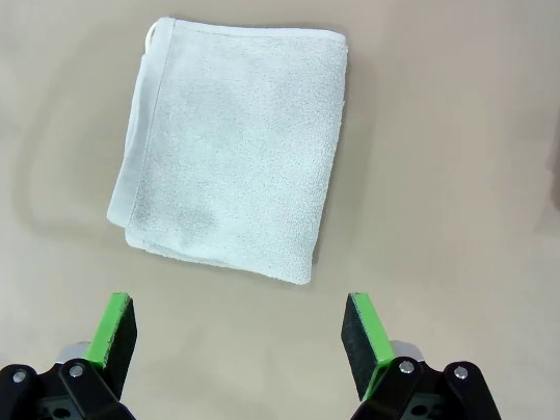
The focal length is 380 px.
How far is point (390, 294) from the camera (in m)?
0.294
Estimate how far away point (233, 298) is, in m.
0.336
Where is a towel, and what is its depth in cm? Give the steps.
Location: (236, 114)
Opposite edges: (205, 263), (252, 28)
Span in pixels = sqrt((252 - 205)^2 + (263 - 28)^2) = 240 px
Physical span: about 20.5 cm
Depth = focal length * physical span / span in pixels = 380 * 20.5 / 240 = 32.5 cm
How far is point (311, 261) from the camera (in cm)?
30.5
